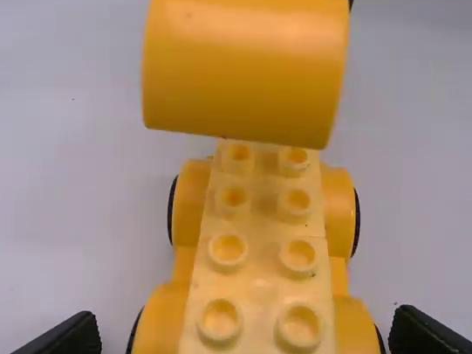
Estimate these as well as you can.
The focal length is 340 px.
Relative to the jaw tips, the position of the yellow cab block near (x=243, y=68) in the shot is higher.
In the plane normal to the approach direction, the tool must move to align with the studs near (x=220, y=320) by 5 millimetres left and 19 millimetres up.
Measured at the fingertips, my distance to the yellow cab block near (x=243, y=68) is 68 millimetres.
